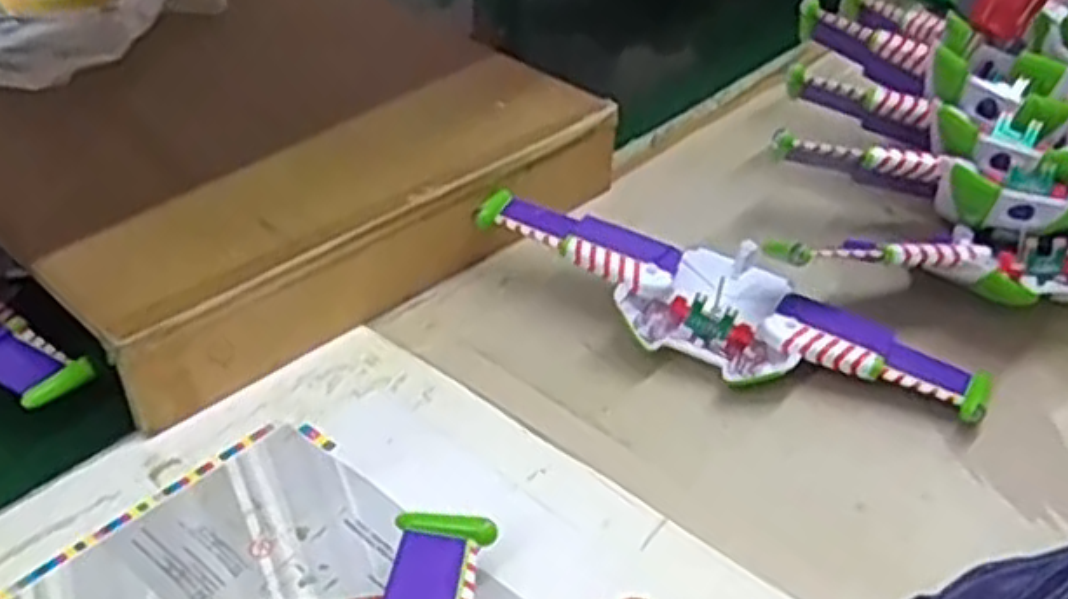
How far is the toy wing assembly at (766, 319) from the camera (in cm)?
59.7
